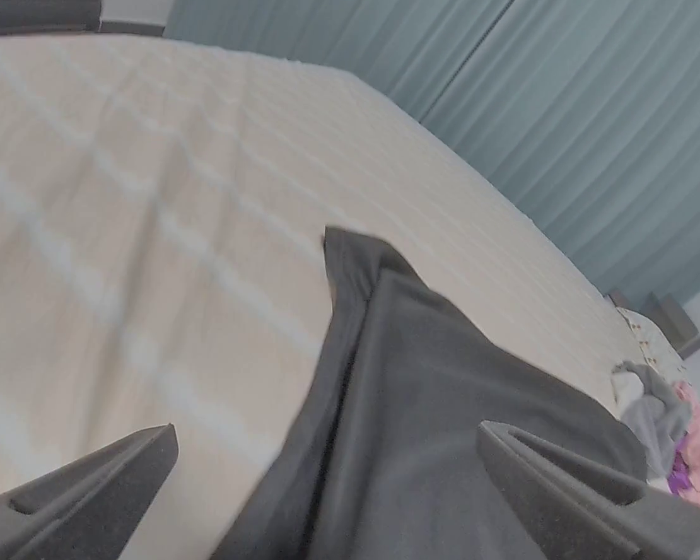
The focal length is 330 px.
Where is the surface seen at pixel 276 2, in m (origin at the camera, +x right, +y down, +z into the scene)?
(-0.353, -1.426, 1.337)

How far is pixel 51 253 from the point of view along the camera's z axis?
5.34 inches

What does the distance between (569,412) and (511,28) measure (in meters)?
1.493

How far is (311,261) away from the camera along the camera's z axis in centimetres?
26.1

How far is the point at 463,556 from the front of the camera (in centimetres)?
16.0

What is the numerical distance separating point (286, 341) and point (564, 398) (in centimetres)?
33.6

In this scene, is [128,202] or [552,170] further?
[552,170]

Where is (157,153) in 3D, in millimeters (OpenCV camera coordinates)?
(-158, -105, 235)

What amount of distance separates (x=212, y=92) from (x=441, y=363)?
419 millimetres

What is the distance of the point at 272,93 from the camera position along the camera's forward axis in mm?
492

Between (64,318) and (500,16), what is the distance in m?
1.676

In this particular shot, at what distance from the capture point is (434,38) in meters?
1.218

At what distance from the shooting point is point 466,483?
197 millimetres

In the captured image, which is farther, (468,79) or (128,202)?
(468,79)

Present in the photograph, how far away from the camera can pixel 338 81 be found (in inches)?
35.86

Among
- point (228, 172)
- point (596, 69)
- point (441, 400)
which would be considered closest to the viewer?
point (441, 400)

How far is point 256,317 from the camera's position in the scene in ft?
0.647

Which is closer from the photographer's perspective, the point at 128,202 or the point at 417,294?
the point at 128,202

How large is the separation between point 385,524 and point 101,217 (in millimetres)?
242

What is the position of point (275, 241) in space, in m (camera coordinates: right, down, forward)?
(-0.058, -0.030, 0.252)

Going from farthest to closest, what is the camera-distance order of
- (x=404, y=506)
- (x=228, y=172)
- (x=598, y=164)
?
(x=598, y=164), (x=228, y=172), (x=404, y=506)

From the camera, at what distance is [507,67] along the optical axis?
3.863 feet

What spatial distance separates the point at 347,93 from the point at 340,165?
55.5 cm
